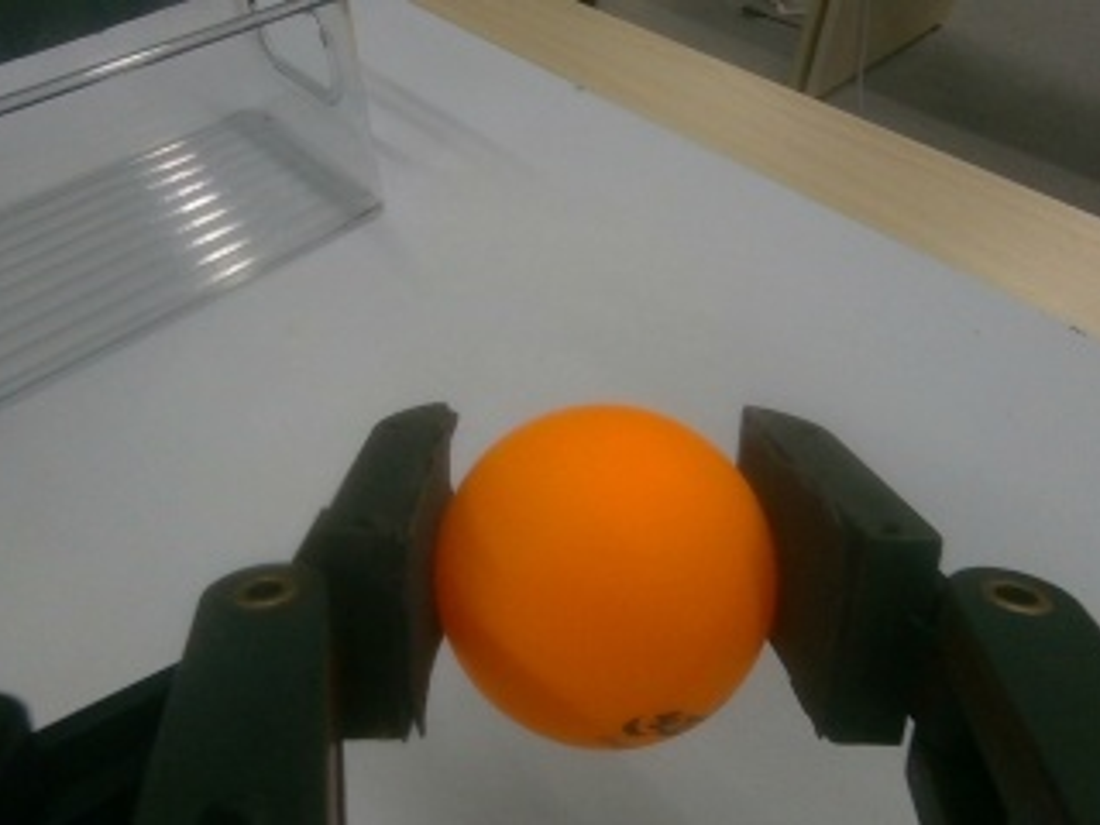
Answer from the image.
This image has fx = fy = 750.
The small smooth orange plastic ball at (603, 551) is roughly three centimetres across.
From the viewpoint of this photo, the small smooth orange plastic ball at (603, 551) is six centimetres away.
